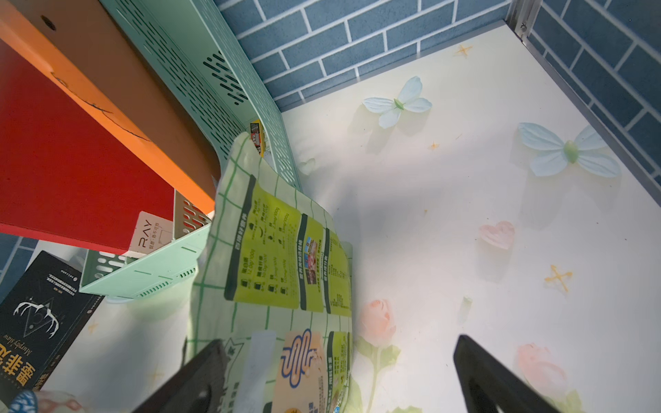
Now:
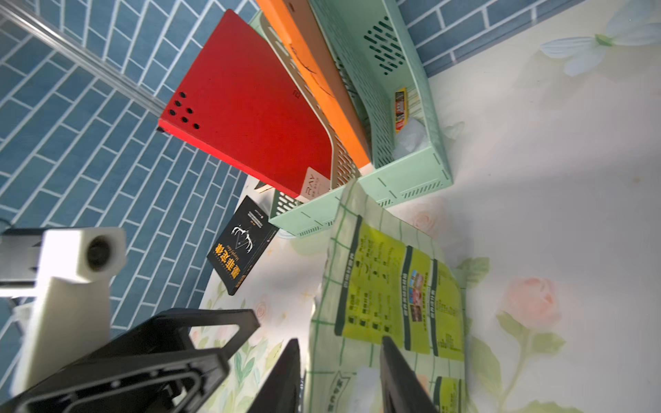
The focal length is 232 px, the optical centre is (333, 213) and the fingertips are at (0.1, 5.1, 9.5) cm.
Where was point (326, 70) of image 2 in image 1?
[137, 105]
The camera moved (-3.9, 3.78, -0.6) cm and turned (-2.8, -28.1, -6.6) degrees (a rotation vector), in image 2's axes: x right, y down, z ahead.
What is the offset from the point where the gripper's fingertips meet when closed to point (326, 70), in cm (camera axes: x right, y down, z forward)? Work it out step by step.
Same point in image 1: (137, 105)
Lens distortion: small, but non-square pixels can throw off triangulation
Estimated depth ≈ 26.9 cm
Right of the camera ≈ -0.8 cm
Down from the camera ≈ -15.5 cm
Offset = (right, down, depth) − fingertips = (-0.8, -15.5, 26.9) − (0.1, 5.1, 9.5) = (-0.9, -20.6, 17.4) cm
Would the fingertips close on that exact spot? no
